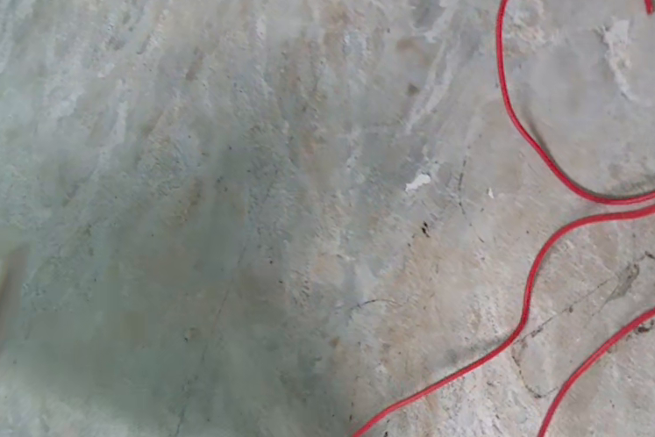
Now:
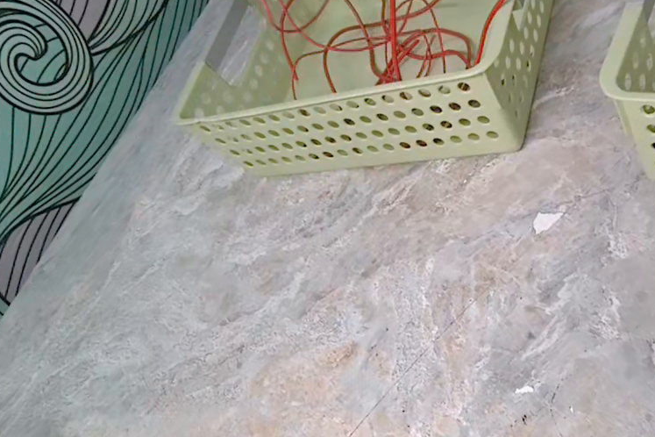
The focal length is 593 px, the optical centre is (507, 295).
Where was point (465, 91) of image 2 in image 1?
out of view
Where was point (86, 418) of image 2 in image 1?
out of view
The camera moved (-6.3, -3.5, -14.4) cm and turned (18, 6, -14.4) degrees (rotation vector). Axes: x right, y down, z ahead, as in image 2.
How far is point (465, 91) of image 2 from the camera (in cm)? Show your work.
Same point in image 1: out of view, so can't triangulate
Depth ≈ 38.6 cm
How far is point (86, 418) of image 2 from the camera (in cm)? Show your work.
Same point in image 1: out of view, so can't triangulate
Depth ≈ 48.8 cm
